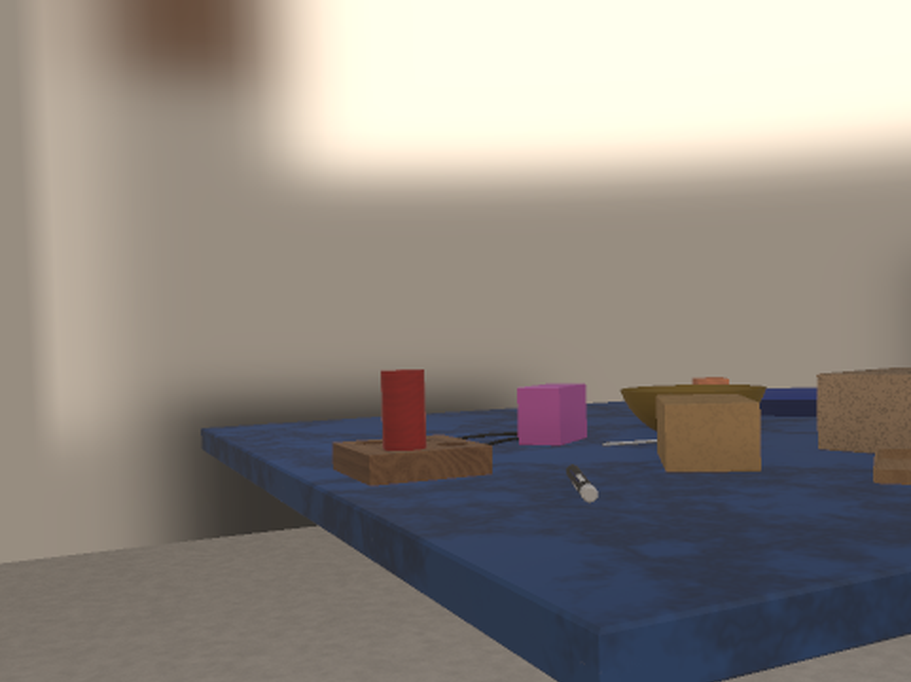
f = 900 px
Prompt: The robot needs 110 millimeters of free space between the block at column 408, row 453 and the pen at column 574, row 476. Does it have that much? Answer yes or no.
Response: no

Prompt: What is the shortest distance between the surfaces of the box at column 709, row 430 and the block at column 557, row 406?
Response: 117 millimeters

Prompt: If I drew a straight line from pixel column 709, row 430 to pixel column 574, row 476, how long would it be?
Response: 123 millimeters

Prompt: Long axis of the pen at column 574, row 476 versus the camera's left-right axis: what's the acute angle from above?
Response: 89°

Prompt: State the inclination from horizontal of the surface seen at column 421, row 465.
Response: 90°

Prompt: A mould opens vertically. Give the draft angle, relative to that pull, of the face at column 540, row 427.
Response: 0°

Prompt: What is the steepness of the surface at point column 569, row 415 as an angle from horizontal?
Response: 90°

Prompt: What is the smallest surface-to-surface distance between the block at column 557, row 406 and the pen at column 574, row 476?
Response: 190 millimeters

